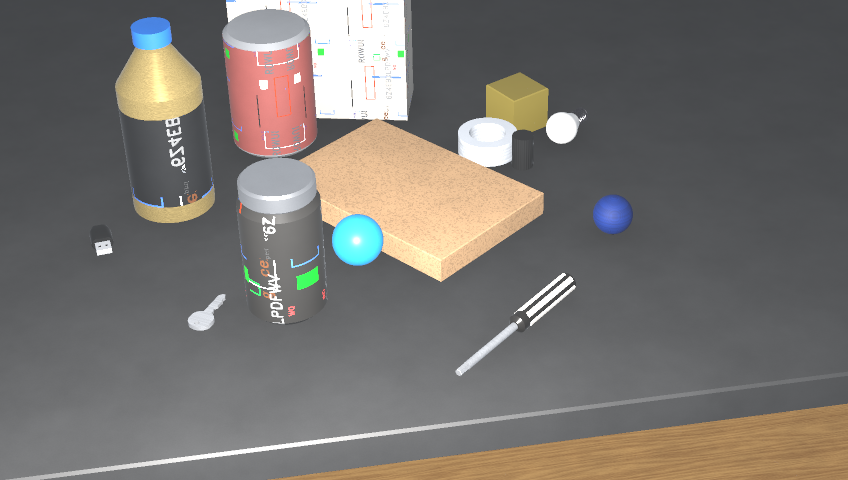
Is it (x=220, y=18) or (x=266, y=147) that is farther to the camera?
(x=220, y=18)

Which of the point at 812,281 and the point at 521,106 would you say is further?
the point at 521,106

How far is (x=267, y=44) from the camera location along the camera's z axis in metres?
1.202

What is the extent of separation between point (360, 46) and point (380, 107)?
0.205 feet

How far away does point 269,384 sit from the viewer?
3.329 ft

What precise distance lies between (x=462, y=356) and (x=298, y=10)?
0.384 meters

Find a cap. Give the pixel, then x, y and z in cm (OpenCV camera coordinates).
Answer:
[522, 149], at (8.3, -7.6, 122.8)

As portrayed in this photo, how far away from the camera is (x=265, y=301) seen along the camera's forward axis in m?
1.053

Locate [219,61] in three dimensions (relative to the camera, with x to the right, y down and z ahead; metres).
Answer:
(-0.199, -0.173, 1.415)

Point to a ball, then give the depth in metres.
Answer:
(613,214), 1.137 metres

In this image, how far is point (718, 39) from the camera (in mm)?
1432

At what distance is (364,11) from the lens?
1.255m

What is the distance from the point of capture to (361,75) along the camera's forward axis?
1290 mm

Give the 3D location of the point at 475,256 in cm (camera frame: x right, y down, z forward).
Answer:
(4.0, 1.3, 113.1)

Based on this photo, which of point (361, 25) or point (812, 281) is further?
point (361, 25)

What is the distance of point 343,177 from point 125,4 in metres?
0.455

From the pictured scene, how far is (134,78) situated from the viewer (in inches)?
44.24

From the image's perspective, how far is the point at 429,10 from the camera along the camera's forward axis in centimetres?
149.9

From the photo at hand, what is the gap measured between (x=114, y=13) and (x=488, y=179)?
0.524 meters
